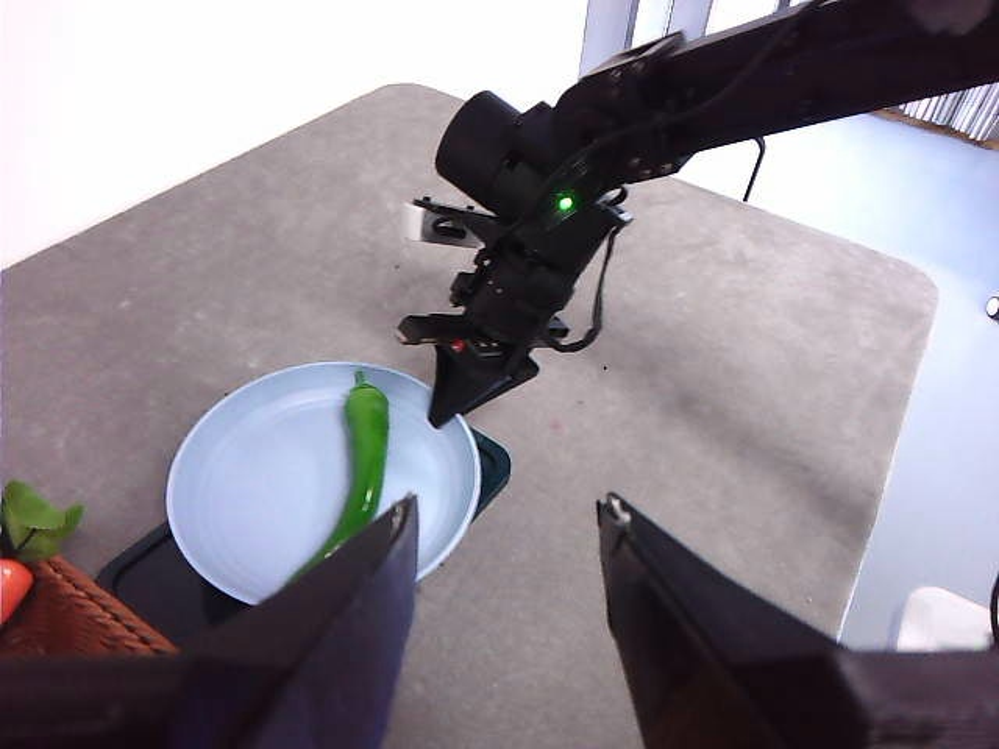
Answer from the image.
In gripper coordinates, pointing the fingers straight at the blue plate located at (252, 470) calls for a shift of 187 millimetres left and 172 millimetres down.
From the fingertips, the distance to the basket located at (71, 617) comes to 380 millimetres.
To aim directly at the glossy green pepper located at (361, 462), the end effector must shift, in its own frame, down.
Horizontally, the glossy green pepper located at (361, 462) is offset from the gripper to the left.
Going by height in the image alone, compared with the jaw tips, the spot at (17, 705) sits lower.
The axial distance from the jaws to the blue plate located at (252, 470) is 342 millimetres.
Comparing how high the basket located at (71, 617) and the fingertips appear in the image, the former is lower.
